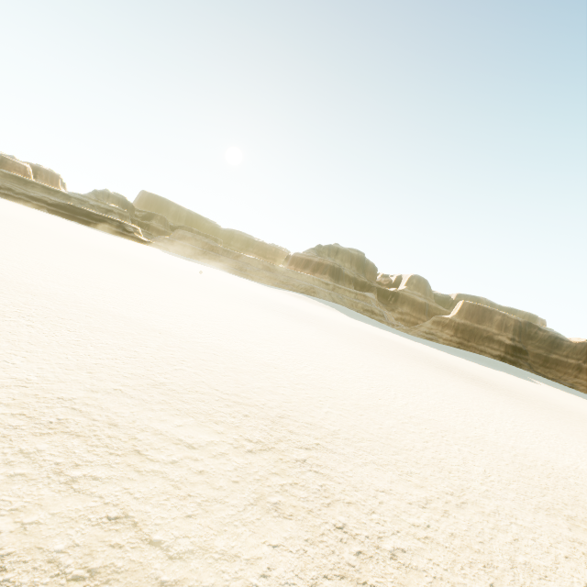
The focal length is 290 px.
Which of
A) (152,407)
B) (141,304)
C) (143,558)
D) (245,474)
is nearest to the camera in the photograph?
(143,558)

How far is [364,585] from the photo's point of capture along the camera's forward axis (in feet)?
9.79

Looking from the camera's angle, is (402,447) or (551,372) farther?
(551,372)

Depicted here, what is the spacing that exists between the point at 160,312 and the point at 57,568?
10208 millimetres

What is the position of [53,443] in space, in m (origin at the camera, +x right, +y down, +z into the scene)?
(-2.82, 1.76, 3.45)

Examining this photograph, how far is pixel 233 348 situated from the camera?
10008 millimetres

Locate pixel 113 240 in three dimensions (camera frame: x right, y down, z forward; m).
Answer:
(-35.69, -10.44, 58.12)

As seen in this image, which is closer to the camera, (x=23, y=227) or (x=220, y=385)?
(x=220, y=385)

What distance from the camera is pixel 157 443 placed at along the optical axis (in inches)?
159

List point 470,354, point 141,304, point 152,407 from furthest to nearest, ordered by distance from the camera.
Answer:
point 470,354 > point 141,304 > point 152,407

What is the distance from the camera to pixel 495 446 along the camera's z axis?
9.05 meters

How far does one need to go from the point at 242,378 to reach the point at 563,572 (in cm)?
645

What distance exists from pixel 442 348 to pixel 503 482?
240 feet

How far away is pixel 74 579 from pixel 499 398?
78.2 ft

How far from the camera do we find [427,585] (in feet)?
10.6

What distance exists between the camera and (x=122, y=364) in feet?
19.9

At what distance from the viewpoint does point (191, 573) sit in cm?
255

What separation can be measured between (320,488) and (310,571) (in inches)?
53.1

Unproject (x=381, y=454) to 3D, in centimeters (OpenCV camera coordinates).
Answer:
(178, 326, 595)

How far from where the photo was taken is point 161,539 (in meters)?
2.76

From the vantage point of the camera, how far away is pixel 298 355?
40.5 ft

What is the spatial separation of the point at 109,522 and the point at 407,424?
7635 mm

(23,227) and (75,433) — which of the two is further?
(23,227)
